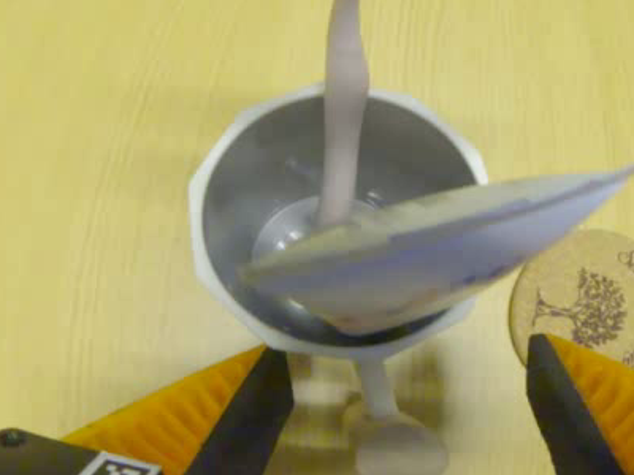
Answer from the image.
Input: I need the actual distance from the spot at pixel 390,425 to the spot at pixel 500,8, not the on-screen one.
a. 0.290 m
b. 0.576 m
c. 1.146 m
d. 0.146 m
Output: a.
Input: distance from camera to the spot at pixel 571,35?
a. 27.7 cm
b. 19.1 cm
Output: a.
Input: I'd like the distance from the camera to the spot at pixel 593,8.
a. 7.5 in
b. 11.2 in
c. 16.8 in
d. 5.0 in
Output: b.
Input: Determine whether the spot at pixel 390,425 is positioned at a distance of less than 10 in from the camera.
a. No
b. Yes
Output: b.
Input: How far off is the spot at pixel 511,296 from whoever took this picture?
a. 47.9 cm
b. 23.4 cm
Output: b.
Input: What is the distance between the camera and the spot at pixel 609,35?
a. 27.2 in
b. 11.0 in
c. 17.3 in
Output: b.
